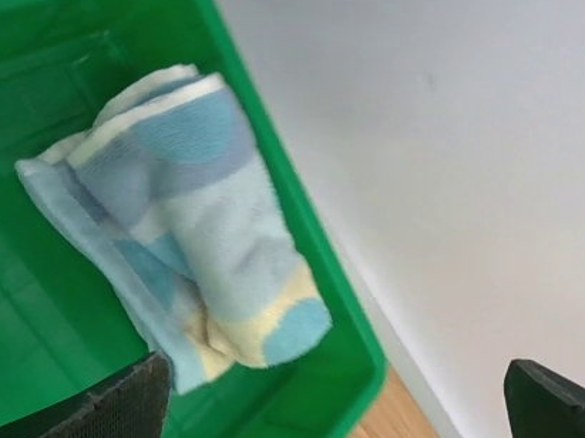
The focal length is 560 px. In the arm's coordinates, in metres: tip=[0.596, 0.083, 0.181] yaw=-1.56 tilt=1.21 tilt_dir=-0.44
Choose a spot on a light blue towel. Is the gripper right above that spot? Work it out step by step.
Light blue towel: pixel (162, 194)
Spot straight below the gripper: (80, 369)
Error right in the picture ≈ 0.002 m
Error up in the picture ≈ 0.069 m
Picture right, in the arm's axes = (cos(yaw), sin(yaw)) = (cos(-1.56), sin(-1.56)) = (0.011, -1.000)
Picture up, in the arm's axes = (-sin(yaw), cos(yaw)) = (1.000, 0.011)
Move = error right · picture right + error up · picture up = 0.002 · (0.011, -1.000) + 0.069 · (1.000, 0.011) = (0.069, -0.001) m
New position = tip + move = (0.596, 0.083) + (0.069, -0.001) = (0.665, 0.082) m
Length of the move = √(0.069² + (-0.001)²) = 0.069 m
Lined up (within 0.02 m)? 0.069 ≥ 0.02, so no
